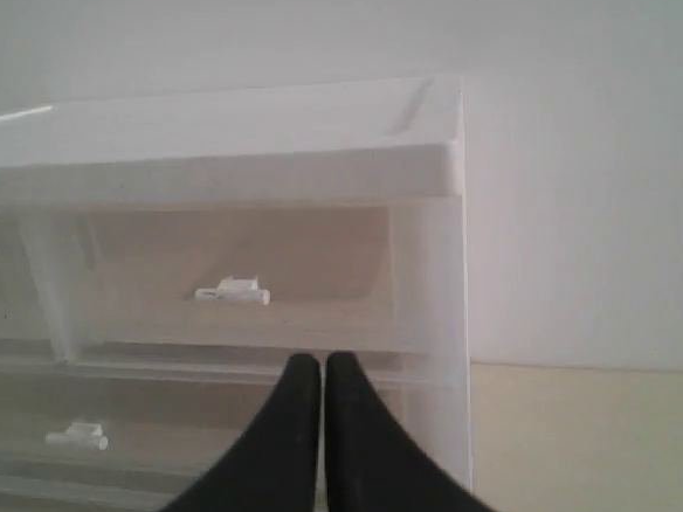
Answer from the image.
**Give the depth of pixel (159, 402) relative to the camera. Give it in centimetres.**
~27.8 centimetres

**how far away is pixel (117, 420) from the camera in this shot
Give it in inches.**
~11.1 inches

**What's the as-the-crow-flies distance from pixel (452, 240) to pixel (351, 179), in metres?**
~0.045 metres

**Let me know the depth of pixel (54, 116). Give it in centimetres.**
~41.5 centimetres

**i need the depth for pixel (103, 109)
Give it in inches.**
~16.8 inches

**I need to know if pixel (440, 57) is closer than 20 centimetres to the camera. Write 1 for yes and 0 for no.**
0

